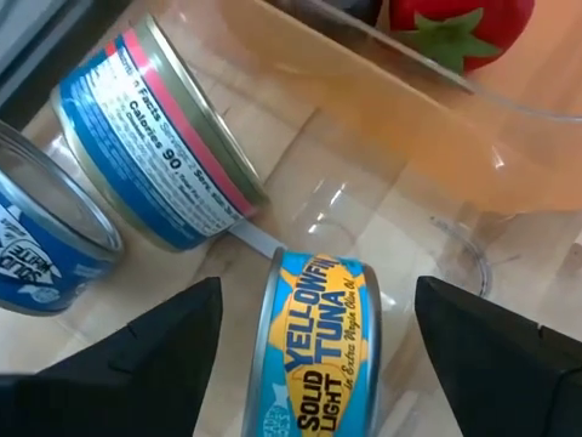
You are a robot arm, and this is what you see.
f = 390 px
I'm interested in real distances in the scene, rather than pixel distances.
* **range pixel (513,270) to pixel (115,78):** 18.7 centimetres.
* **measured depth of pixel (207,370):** 9.3 centimetres.
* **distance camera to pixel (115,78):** 12.1 centimetres.
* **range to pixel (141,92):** 11.9 centimetres.
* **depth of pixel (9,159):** 14.9 centimetres.
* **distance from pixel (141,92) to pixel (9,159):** 7.1 centimetres.
